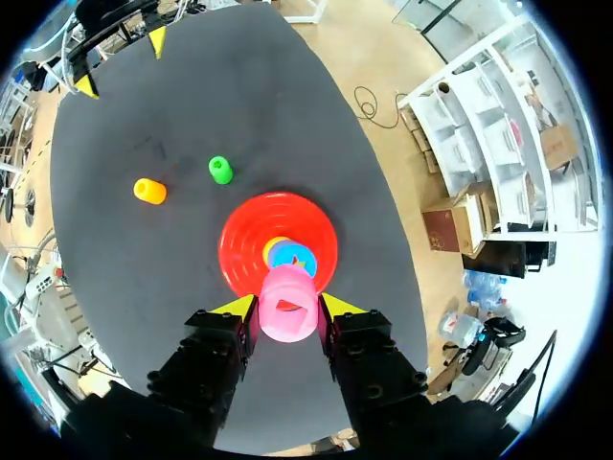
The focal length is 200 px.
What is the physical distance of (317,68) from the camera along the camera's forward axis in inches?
12.02

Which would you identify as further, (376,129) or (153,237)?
(376,129)

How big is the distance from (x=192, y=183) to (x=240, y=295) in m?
0.178

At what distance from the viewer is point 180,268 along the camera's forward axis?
0.868 ft

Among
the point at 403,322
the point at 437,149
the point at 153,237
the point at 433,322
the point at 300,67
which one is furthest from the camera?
the point at 433,322

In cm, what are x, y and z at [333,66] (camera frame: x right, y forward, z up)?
(26.4, 107.5, 109.2)

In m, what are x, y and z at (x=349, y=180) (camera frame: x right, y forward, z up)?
(0.086, 0.315, 0.070)

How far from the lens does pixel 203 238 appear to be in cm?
27.2

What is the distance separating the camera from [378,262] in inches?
12.78

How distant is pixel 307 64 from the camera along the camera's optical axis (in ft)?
0.992

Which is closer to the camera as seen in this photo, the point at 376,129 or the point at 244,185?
the point at 244,185

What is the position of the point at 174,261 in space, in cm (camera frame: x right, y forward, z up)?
(-18.2, 26.3, -5.6)

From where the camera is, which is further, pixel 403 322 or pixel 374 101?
pixel 374 101

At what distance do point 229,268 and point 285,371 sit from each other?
0.218m

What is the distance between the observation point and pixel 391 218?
0.329m

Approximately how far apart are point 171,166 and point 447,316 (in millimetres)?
1977

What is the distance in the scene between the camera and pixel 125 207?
0.245 meters

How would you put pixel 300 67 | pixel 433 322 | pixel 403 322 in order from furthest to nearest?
pixel 433 322 → pixel 403 322 → pixel 300 67

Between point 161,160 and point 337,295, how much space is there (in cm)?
35.8

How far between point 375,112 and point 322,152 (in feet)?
3.755

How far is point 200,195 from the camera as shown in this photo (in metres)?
0.272

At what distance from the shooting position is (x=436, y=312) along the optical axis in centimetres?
122.8

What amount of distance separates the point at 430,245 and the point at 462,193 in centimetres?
43.9
